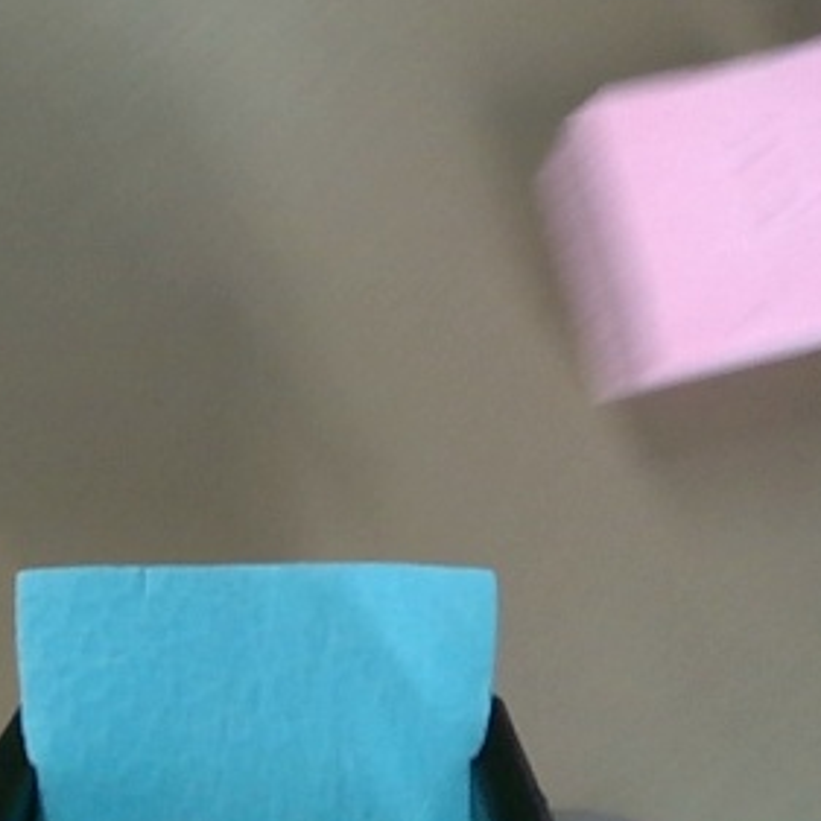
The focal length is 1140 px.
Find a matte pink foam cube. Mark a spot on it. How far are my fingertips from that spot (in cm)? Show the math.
Where the fingertips would meet: at (265, 791), depth ≈ 16.4 cm
Matte pink foam cube: at (746, 211), depth ≈ 23.2 cm
Ahead = object depth − fingertip depth = 23.2 − 16.4 = 6.8 cm
Right of the fingertips ≈ 9.4 cm
Down from the fingertips ≈ -9.3 cm
Distance = √(ahead² + right² + down²) = √(6.8² + 9.4² + (-9.3)²) = 14.9 cm
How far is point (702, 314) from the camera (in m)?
0.230
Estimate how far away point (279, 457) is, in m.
0.292
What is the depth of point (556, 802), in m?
0.280
